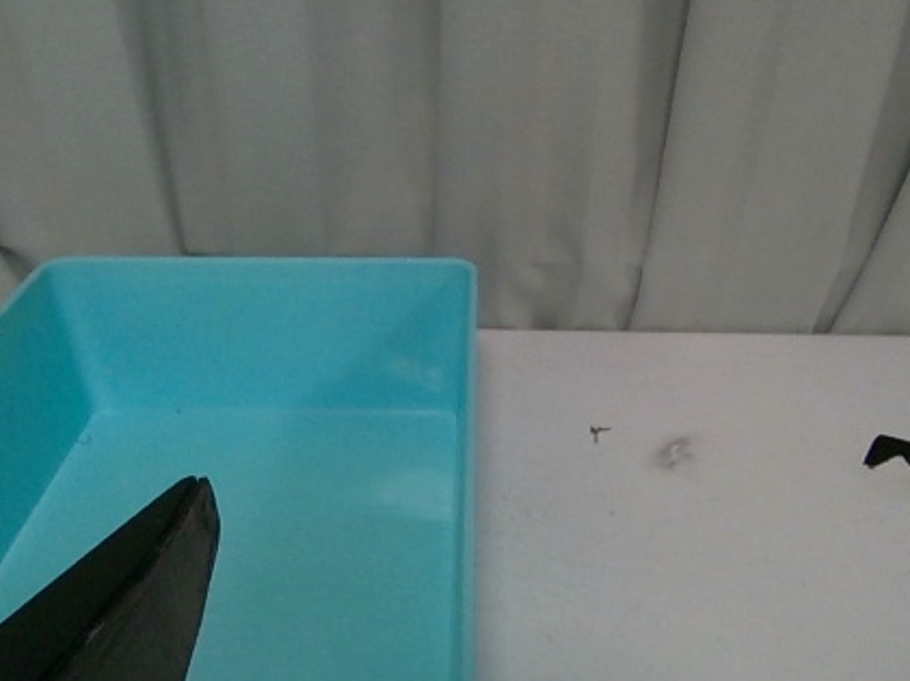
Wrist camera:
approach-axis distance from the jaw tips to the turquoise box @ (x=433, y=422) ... 0.34 m
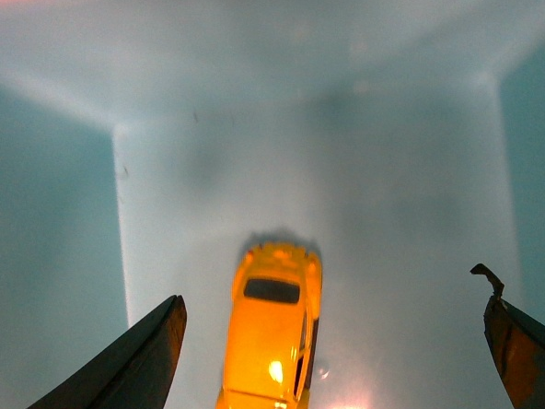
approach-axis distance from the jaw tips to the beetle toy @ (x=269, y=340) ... 0.04 m
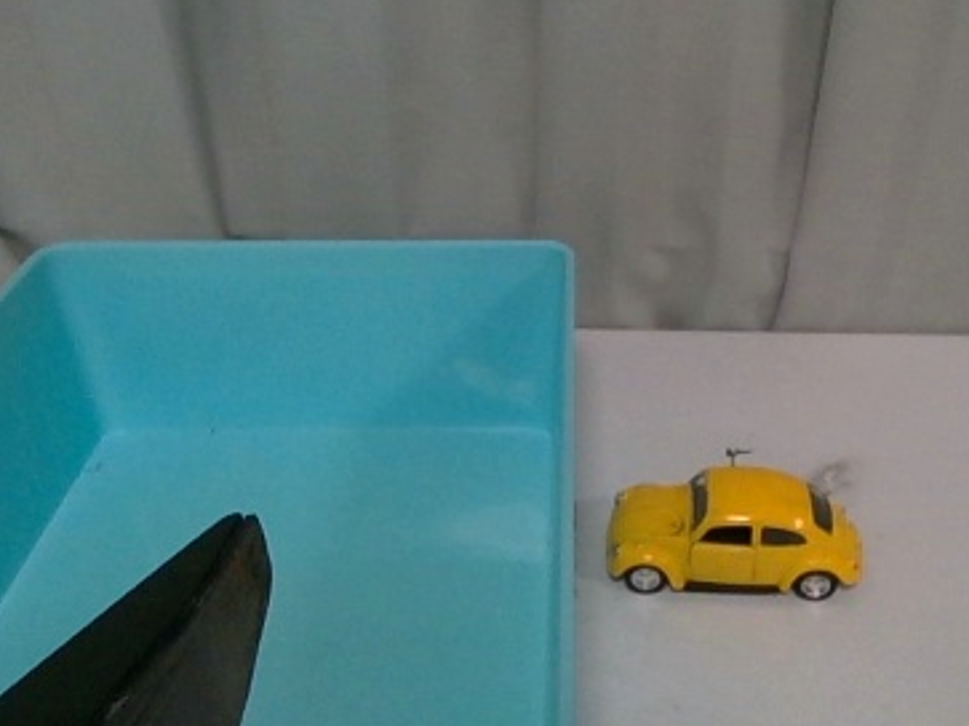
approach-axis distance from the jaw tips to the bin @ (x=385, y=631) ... 0.22 m
